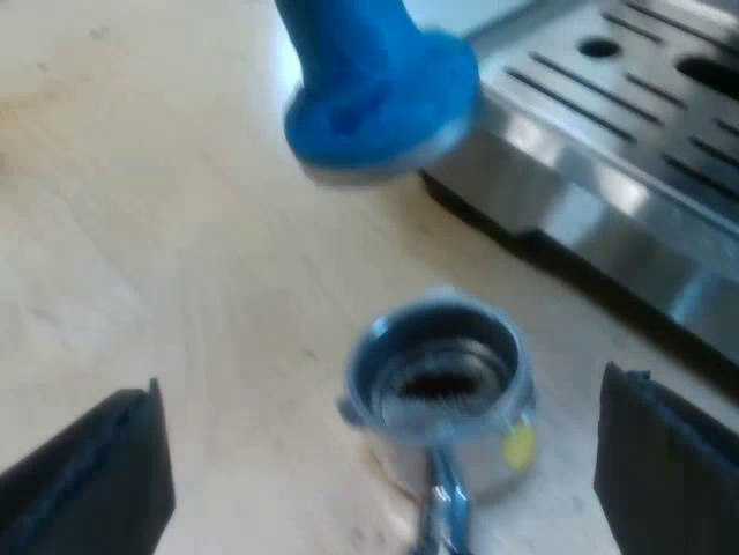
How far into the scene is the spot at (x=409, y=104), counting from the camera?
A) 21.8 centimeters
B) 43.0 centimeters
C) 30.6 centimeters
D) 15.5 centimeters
D

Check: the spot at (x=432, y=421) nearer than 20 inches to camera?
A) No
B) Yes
B

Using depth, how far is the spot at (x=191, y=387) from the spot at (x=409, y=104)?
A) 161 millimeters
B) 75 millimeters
A

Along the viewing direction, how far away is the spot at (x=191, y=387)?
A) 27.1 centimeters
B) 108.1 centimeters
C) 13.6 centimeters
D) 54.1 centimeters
A

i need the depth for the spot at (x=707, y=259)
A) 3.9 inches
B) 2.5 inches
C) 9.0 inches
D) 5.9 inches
C

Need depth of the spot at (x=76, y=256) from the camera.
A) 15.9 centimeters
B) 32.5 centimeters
B

